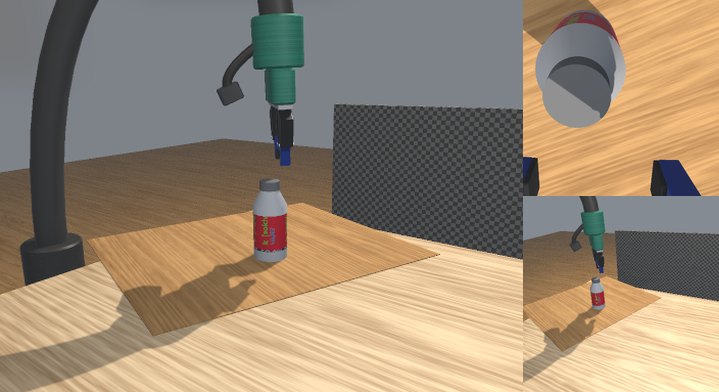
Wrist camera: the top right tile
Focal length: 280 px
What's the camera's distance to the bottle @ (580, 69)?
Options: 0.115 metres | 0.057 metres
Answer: 0.115 metres
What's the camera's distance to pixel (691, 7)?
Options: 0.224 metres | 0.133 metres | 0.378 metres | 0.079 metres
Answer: 0.224 metres
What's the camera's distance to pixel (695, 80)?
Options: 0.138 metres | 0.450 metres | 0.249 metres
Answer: 0.249 metres
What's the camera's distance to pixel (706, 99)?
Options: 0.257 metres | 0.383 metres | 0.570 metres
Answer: 0.257 metres
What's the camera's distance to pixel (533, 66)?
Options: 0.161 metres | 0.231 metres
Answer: 0.231 metres
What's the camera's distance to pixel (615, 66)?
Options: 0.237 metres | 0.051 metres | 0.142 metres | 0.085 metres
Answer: 0.142 metres
